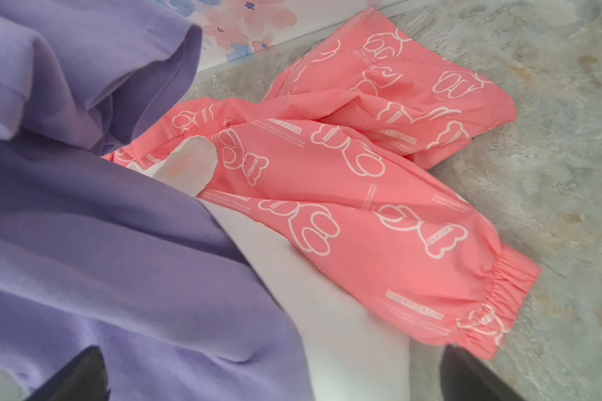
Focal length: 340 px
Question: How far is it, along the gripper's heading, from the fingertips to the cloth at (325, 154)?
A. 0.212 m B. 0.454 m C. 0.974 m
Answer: A. 0.212 m

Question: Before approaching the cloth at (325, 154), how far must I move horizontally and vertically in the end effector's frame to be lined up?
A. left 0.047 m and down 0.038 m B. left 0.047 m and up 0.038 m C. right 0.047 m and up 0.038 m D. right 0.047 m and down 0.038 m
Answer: D. right 0.047 m and down 0.038 m

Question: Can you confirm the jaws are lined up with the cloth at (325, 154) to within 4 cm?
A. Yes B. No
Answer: B. No

